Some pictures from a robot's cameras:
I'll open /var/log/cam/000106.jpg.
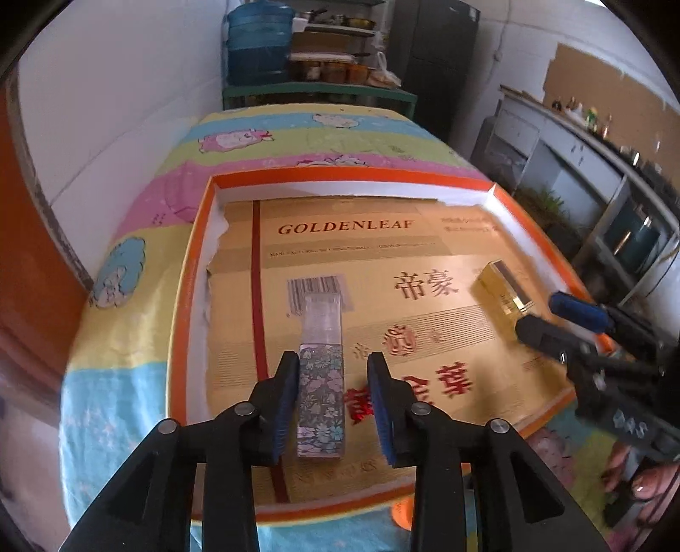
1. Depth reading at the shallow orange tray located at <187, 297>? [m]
Looks like 0.125 m.
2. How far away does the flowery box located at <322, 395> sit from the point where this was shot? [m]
It's about 0.104 m away.
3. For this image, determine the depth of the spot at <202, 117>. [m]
Its depth is about 0.487 m.
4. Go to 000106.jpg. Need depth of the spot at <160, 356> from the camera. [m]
That's 0.120 m.
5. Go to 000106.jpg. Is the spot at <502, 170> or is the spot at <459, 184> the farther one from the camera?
The spot at <502, 170> is farther.
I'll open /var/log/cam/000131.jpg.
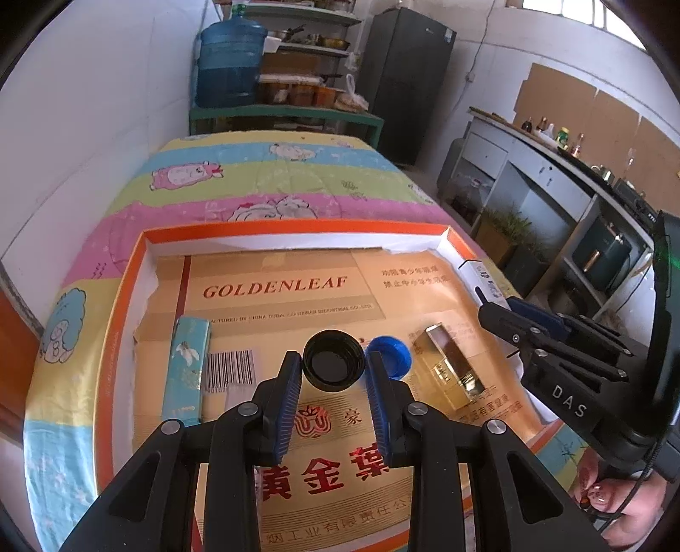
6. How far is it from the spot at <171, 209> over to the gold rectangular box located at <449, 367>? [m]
Around 0.317 m, point to point.
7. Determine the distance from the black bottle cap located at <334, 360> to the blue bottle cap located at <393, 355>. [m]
Looks like 0.058 m.
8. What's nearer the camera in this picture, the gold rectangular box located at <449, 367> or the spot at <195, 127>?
The gold rectangular box located at <449, 367> is in front.
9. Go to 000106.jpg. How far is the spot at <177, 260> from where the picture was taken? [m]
About 0.167 m from the camera.
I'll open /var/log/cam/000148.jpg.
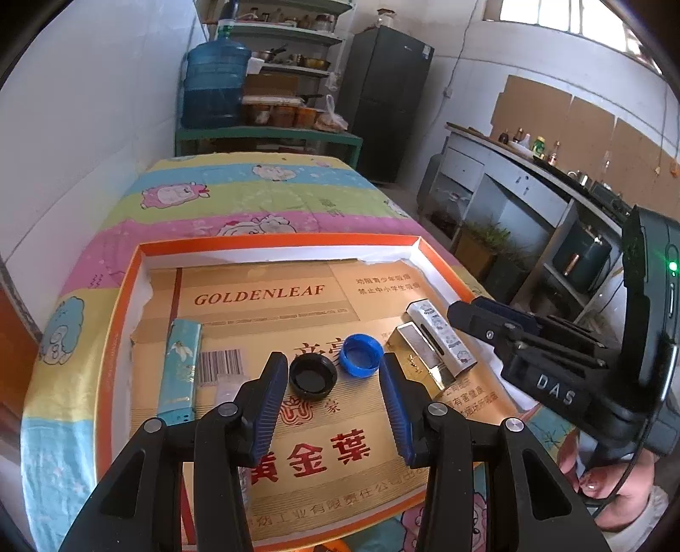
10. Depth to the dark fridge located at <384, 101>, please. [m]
Roughly 1.723 m.
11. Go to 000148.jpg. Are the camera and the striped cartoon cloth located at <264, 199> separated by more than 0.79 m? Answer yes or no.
no
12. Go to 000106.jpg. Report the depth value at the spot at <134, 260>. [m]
Depth: 0.163 m.
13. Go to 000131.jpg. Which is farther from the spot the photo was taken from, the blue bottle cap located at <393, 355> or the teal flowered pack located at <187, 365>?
The blue bottle cap is the farther one.
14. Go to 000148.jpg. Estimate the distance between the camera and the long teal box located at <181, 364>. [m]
Looks like 0.137 m.
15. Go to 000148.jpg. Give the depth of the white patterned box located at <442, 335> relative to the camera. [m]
0.208 m, roughly.
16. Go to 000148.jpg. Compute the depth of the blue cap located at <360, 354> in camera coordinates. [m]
About 0.186 m.
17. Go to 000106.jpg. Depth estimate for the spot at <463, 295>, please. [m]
0.173 m or so.
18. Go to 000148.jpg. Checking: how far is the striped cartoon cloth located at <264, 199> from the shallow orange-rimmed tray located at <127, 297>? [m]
~0.260 m
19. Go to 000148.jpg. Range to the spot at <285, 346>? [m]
It's 0.182 m away.
